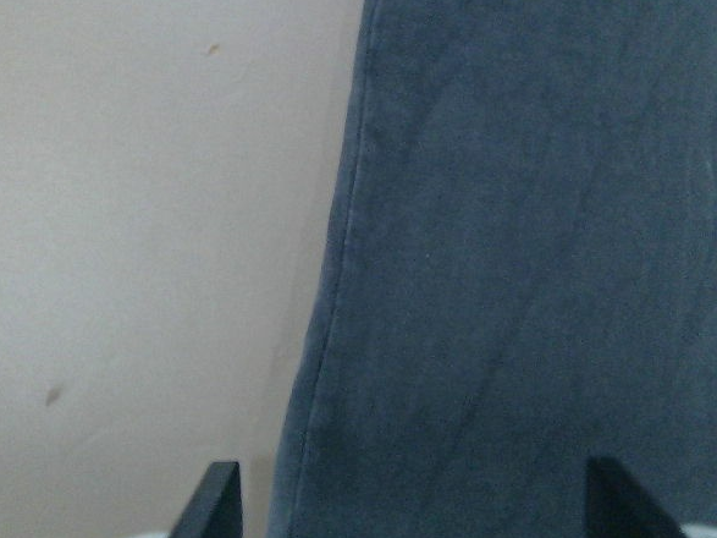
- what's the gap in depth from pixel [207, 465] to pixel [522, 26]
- Looks like 4 cm.
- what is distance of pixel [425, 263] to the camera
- It's 22 cm away.
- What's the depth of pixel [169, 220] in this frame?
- I'd say 21 cm.
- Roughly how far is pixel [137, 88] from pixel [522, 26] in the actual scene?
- The distance is about 16 cm.
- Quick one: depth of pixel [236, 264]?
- It's 22 cm away.
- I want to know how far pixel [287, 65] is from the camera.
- Estimated at 23 cm.
